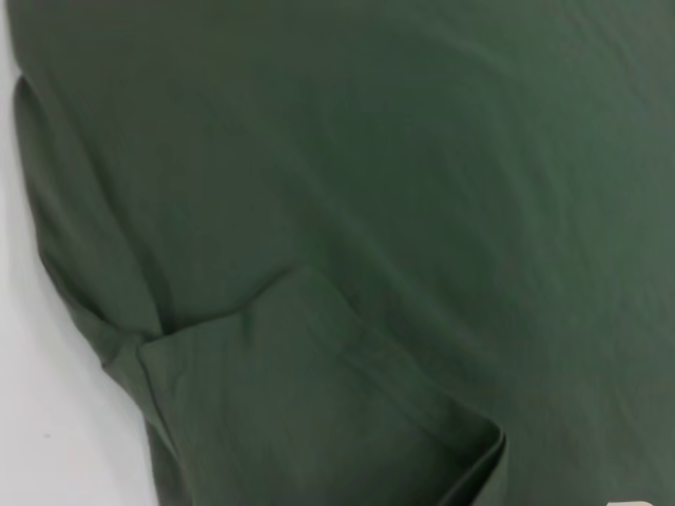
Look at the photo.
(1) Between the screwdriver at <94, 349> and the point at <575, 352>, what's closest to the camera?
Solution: no screwdriver visible
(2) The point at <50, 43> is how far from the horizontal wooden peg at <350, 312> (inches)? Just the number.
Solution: not found
(3) In terms of distance from the camera, does the point at <471, 395> exceed the point at <496, 137>? (Y/N)
Solution: N
(4) Locate a folded sleeve and estimate the distance from the camera (inches).
Solution: <316, 412>, 9.6 inches
(5) Would the point at <654, 486> be farther from the viewpoint than the point at <482, 483>? (Y/N)
Solution: Y
